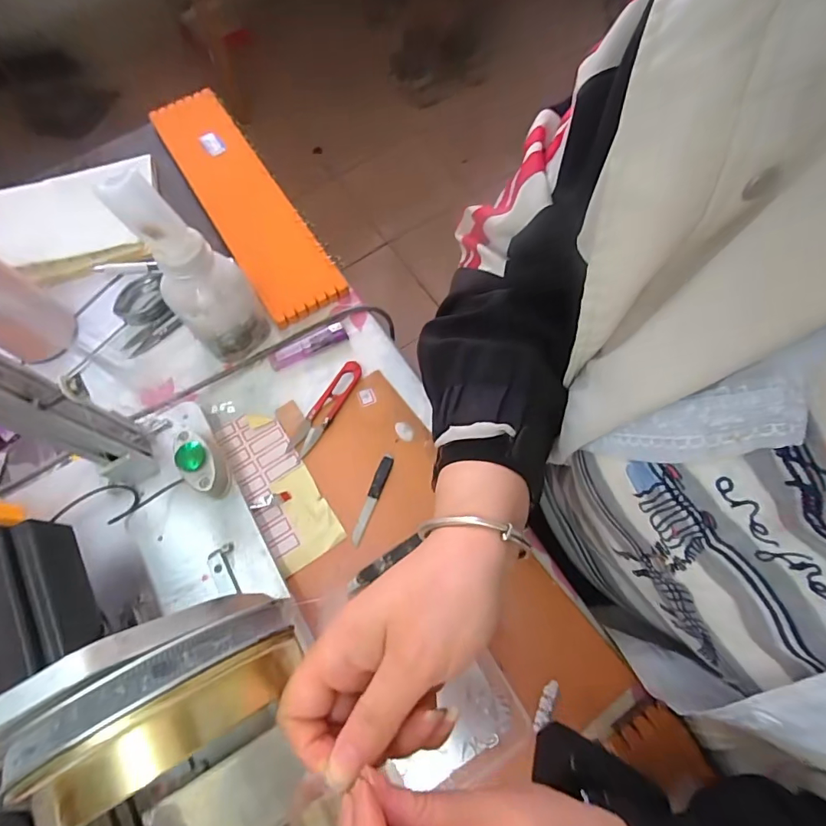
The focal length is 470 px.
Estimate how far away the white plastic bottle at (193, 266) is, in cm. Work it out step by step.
Endpoints: (111, 178), (257, 348)
Actual size ≈ 18.0 cm
Apparent size = √((257 − 111)² + (348 − 178)²) = 224 px
Distance = focal length × actual size ÷ apparent size = 470 × 18.0 ÷ 224 = 37.8 cm
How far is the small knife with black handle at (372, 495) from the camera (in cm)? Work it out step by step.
Endpoints: (390, 455), (353, 544)
Actual size ≈ 8.2 cm
Apparent size = √((390 − 353)² + (544 − 455)²) = 96 px
Distance = focal length × actual size ÷ apparent size = 470 × 8.2 ÷ 96 = 40.1 cm
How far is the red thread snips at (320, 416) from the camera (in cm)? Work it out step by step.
Endpoints: (357, 362), (290, 451)
Actual size ≈ 10.1 cm
Apparent size = √((357 − 290)² + (451 − 362)²) = 111 px
Distance = focal length × actual size ÷ apparent size = 470 × 10.1 ÷ 111 = 42.8 cm
